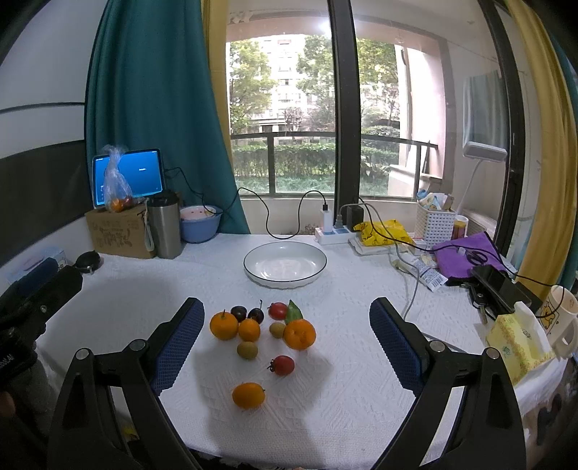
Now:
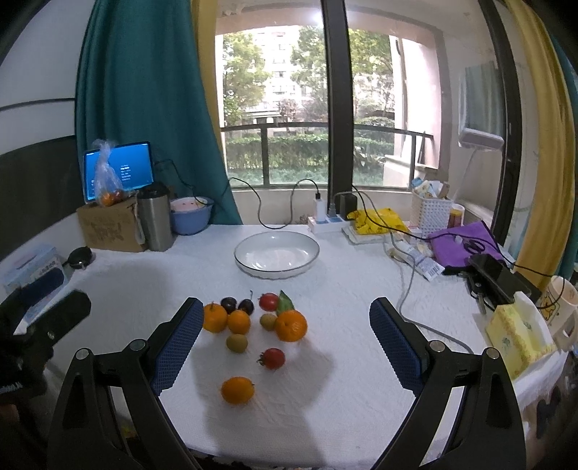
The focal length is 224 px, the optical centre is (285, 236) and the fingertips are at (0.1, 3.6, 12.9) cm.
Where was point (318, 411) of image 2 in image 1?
[322, 414]
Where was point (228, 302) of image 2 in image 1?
[238, 311]
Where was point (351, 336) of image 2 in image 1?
[354, 341]
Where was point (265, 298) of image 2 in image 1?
[274, 307]
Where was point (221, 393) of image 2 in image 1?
[232, 397]
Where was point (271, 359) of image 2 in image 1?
[281, 366]
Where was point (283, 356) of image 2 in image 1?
[292, 363]
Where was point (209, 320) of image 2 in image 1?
[219, 327]
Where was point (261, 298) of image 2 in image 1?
[270, 307]
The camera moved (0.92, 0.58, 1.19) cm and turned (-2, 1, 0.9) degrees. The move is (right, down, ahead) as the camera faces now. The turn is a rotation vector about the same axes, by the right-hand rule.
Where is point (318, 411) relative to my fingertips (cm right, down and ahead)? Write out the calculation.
Match in image 1: (322, 414)
Lens distortion: too large to triangulate
Estimated depth ≈ 18.5 cm
Right of the camera ≈ 3.6 cm
Down from the camera ≈ 18.9 cm
From the fingertips = (right, down, depth) − fingertips = (3.6, 18.9, 18.5) − (0.1, 3.6, 12.9) = (3.5, 15.3, 5.6) cm
Would closing now pinch that exact spot? no
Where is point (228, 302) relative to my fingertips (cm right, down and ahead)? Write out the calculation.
Match in image 1: (238, 311)
Lens distortion: small
Corrected for the turn = (238, 311) rotated by (2, -1, -0.9) degrees = (236, 303)
Parallax in x = 236 − 228 = 8 px, too small to triangulate
Estimated depth ≈ 33.0 cm
Right of the camera ≈ -8.9 cm
Down from the camera ≈ 10.3 cm
From the fingertips = (right, down, depth) − fingertips = (-8.9, 10.3, 33.0) − (0.1, 3.6, 12.9) = (-9.0, 6.7, 20.1) cm
Would closing now pinch that exact spot? no
